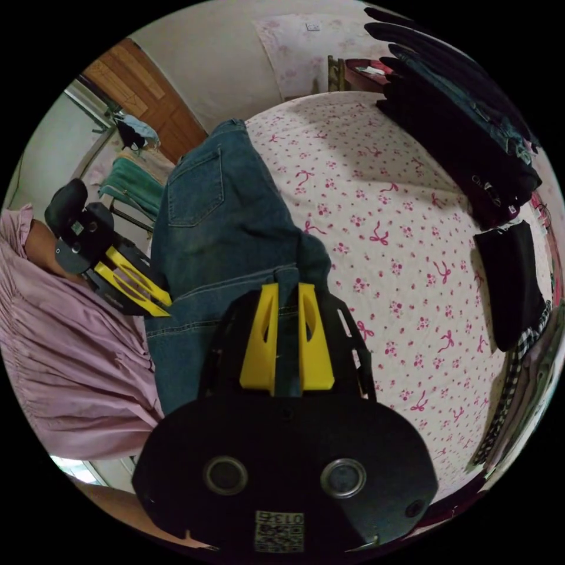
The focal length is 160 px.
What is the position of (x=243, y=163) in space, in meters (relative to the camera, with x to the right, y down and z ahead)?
(-0.082, -0.253, 0.278)

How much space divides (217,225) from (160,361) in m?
0.28

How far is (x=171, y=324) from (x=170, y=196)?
30.4cm

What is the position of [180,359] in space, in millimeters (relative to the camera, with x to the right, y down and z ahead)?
(-180, 127, 238)

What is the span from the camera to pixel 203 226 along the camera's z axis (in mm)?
288

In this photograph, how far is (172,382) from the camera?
229 mm

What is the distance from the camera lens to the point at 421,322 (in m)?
0.20

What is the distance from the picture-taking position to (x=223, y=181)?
11.33 inches

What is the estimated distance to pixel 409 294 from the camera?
21.5 centimetres

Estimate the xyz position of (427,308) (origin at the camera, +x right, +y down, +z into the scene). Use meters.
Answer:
(0.235, 0.035, 0.205)

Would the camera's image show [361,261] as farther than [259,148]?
No

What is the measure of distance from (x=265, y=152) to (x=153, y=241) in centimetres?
34.1

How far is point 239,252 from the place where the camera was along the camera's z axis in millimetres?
264

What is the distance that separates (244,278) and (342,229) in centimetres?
17.8

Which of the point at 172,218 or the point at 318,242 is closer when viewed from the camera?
the point at 318,242

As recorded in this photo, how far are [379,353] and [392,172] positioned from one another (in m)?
0.35

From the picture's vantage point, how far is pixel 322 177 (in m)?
0.28

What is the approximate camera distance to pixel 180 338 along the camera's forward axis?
0.24 meters

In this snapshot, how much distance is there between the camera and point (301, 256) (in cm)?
22.0

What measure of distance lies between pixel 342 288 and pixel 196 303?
23.8 centimetres

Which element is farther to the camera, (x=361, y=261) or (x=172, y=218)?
(x=172, y=218)
